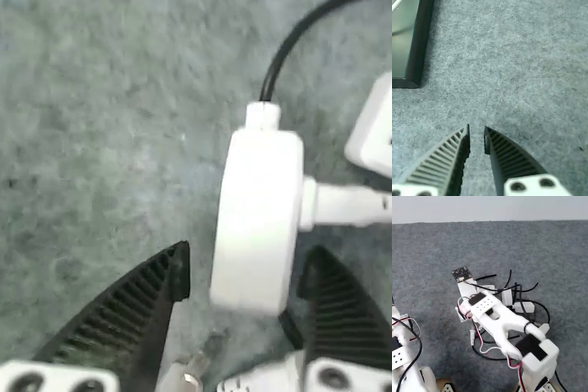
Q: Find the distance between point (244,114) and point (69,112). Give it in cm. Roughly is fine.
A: Straight-line distance, point (244,114) to point (69,112): 6cm.
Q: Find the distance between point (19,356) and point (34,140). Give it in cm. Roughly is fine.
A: Straight-line distance, point (19,356) to point (34,140): 8cm.
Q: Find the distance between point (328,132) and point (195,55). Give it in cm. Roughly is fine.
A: Straight-line distance, point (328,132) to point (195,55): 5cm.
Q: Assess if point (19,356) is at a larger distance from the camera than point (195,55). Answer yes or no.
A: yes
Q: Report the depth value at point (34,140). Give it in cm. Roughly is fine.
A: From the viewpoint of this photo, point (34,140) is 13cm away.
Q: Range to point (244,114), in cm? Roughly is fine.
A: In camera coordinates, point (244,114) has a depth of 12cm.
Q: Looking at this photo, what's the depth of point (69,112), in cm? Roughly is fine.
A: Seen from the camera, point (69,112) lies at a depth of 12cm.
